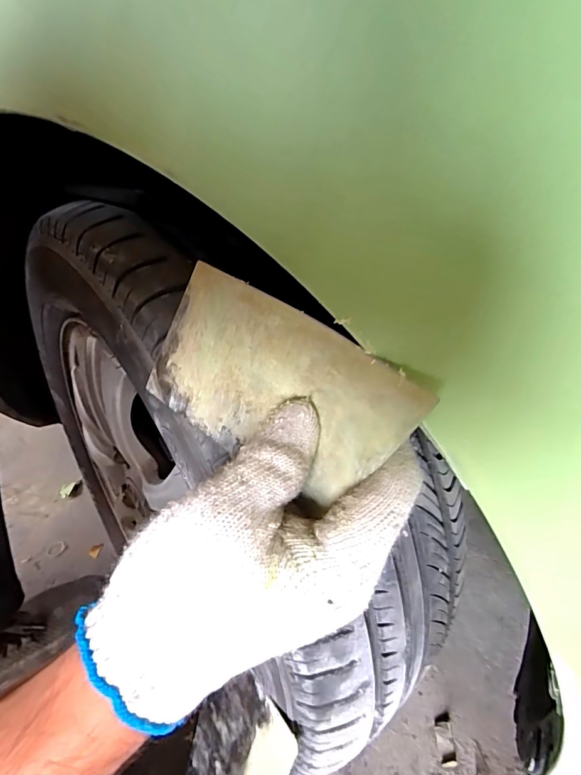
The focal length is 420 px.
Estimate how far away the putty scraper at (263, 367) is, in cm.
18.2
